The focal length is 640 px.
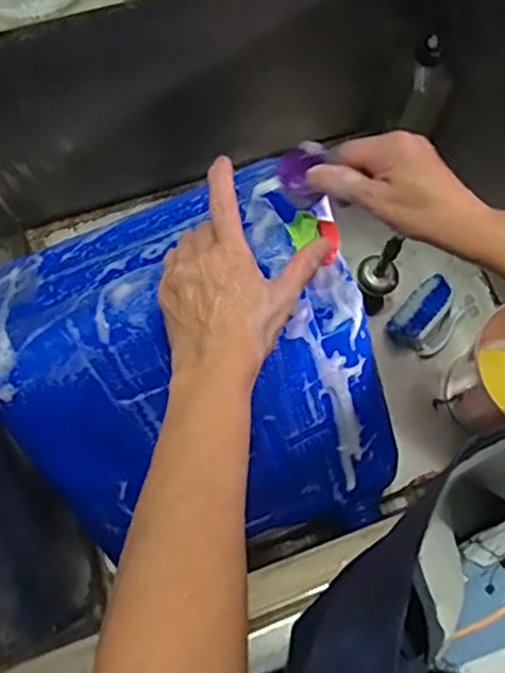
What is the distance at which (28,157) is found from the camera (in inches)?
31.25

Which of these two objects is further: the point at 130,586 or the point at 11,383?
the point at 11,383

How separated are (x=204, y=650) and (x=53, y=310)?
0.284 metres

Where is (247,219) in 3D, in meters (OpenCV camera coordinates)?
(-0.004, -0.098, 0.527)

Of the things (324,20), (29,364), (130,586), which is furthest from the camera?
(324,20)

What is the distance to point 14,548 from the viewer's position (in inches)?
21.64

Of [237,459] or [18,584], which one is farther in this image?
[18,584]

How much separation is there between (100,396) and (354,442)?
26.2cm

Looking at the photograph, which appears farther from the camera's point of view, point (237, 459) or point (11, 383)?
point (11, 383)

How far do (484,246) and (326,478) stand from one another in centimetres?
33.3

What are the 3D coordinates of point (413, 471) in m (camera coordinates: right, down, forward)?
(0.211, 0.172, 0.875)

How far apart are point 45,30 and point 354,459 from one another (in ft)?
1.729

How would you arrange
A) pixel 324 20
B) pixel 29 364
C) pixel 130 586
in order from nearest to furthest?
1. pixel 130 586
2. pixel 29 364
3. pixel 324 20

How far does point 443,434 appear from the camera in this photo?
0.889 metres

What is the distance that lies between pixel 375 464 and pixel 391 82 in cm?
52.0

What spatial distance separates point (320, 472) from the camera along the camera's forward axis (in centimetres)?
66.1

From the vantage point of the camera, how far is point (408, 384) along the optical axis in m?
0.900

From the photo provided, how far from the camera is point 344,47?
0.859 m

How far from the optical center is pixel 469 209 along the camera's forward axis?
43.0 cm

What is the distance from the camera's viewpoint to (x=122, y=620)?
1.098 ft

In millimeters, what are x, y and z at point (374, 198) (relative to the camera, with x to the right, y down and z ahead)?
(86, -98, 444)

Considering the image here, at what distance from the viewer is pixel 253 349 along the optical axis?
1.426 ft

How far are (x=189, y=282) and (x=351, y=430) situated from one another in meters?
0.275
